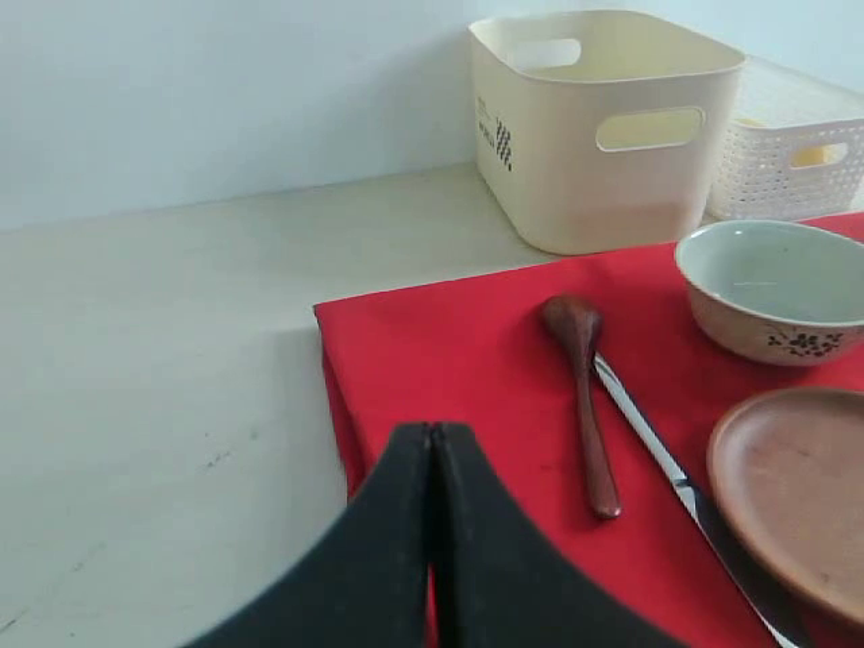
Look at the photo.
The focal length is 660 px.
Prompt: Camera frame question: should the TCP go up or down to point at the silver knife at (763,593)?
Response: Down.

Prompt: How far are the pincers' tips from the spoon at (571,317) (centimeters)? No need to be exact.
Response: 32cm.

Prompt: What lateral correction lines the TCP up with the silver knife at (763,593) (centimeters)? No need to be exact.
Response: 14cm to the right.

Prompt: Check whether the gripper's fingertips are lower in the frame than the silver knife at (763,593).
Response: No.

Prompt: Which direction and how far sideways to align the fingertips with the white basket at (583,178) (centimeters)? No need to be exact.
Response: 11cm to the right.

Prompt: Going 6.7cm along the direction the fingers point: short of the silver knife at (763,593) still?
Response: Yes.

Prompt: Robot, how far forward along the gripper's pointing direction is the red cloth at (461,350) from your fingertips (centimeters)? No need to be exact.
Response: 28cm.

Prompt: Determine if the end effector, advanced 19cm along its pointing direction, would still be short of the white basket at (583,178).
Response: Yes.

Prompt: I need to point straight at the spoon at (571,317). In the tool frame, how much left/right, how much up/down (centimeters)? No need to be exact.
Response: 9cm to the right and 9cm down.

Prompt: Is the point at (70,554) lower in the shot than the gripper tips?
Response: Yes.

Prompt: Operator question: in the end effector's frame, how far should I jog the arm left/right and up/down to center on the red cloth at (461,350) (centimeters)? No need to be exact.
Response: 2cm to the right and 11cm down.

